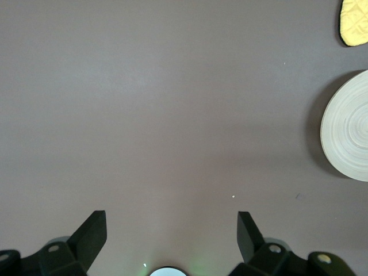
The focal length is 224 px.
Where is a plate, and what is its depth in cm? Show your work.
Pixel: (347, 135)
Edge pixels: (343, 84), (343, 173)
Size in pixels = 173 - 84 = 89 px
True size ≈ 24.2 cm
Depth = focal length × true size / size in pixels = 224 × 24.2 / 89 = 60.9 cm
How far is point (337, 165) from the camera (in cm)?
60.5
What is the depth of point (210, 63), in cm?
58.6
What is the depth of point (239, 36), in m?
0.573
